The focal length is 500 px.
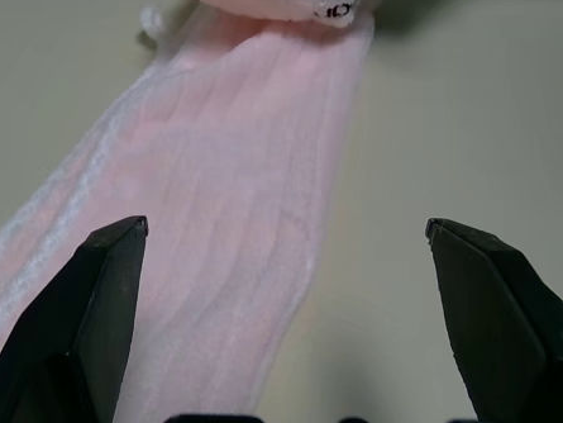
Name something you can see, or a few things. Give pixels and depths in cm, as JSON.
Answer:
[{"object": "cloth", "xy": [204, 293], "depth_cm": 19.1}]

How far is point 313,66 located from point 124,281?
21.3cm

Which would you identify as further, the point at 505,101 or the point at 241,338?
the point at 505,101

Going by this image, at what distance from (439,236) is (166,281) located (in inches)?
4.41

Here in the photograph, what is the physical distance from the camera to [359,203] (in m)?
0.23

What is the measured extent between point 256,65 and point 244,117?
0.05 m

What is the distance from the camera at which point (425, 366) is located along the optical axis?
0.598 feet

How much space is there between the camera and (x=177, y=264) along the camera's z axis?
0.20 m

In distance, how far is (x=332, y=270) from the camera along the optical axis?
206mm

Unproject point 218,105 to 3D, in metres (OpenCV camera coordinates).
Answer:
(-0.033, -0.055, 0.257)

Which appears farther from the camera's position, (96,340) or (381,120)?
(381,120)

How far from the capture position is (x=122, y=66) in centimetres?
29.7

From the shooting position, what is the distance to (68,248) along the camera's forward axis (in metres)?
0.20

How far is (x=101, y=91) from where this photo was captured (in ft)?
0.92

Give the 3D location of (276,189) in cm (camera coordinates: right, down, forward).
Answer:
(-0.3, -1.0, 22.3)

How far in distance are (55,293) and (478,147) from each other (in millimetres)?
222

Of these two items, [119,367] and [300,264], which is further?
[300,264]

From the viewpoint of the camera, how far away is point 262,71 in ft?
0.92
